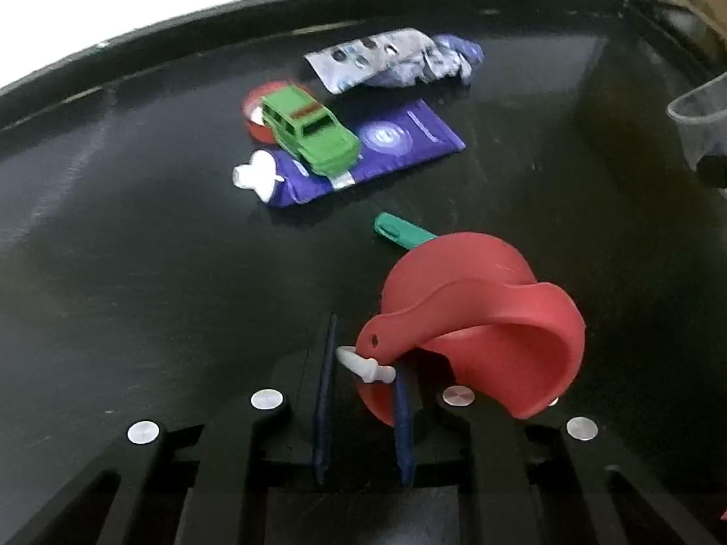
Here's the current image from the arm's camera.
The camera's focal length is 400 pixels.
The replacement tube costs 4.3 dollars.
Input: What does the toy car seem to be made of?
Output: It seems to be made of plastic.
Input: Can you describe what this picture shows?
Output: A black gripper is at a red cup-like object on a shiny dark surface, with a green toy car, a purple tube and a crumpled wrapper farther back.
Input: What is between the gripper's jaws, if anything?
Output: A small white piece attached to the red cup-like object is between the jaws.
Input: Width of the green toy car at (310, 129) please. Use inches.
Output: 1.4
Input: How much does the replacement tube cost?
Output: It costs 4.3 dollars.
